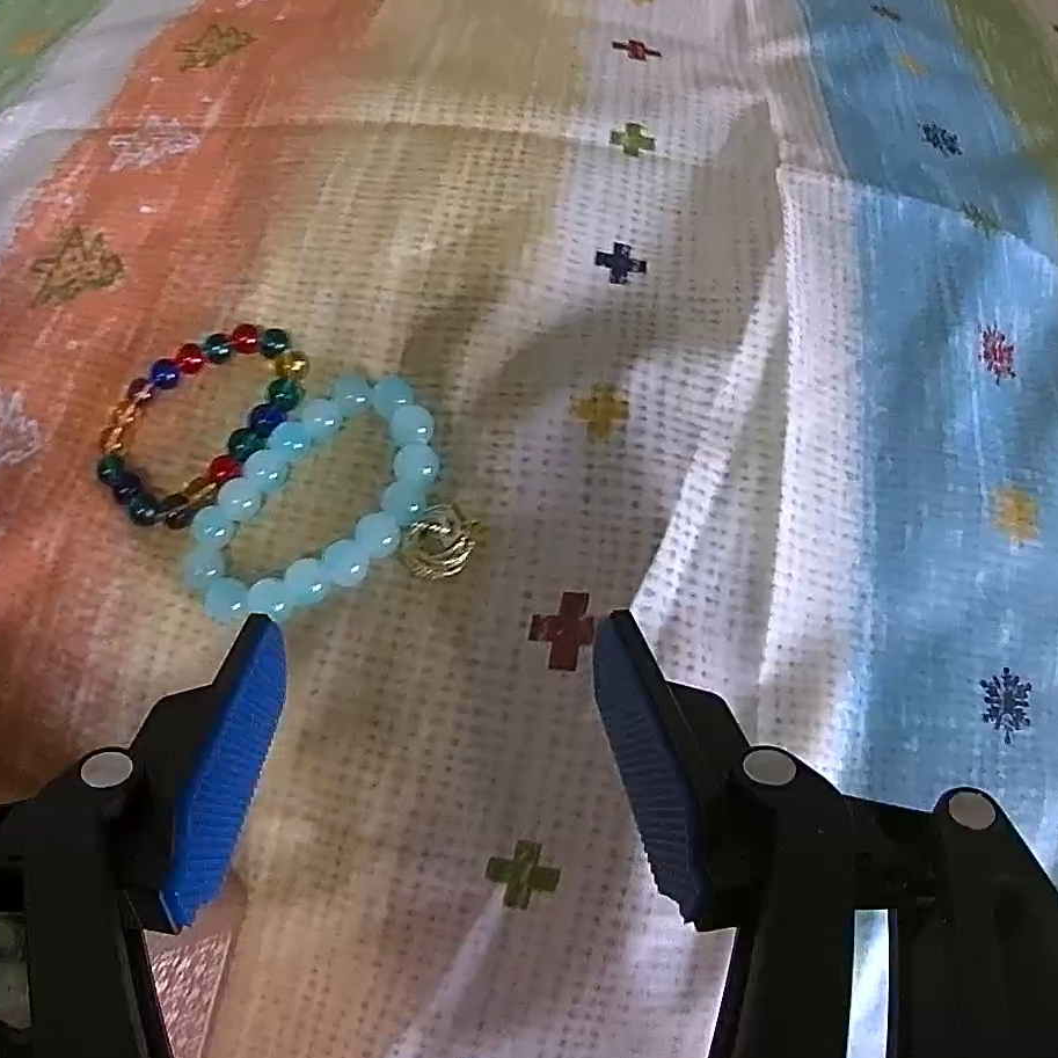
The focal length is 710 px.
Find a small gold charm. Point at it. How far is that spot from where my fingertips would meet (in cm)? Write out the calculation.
Where the fingertips would meet: at (457, 658), depth ≈ 12.9 cm
Small gold charm: at (440, 546), depth ≈ 17.9 cm
Ahead = object depth - fingertip depth = 17.9 - 12.9 = 5.0 cm
Right of the fingertips ≈ -0.4 cm
Down from the fingertips ≈ -1.5 cm
Straight-line distance = sqrt(ahead^2 + right^2 + down^2) = sqrt(5.0^2 + (-0.4)^2 + (-1.5)^2) = 5.2 cm
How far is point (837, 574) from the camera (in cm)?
16.9
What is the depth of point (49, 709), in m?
0.17
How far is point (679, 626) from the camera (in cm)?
16.3
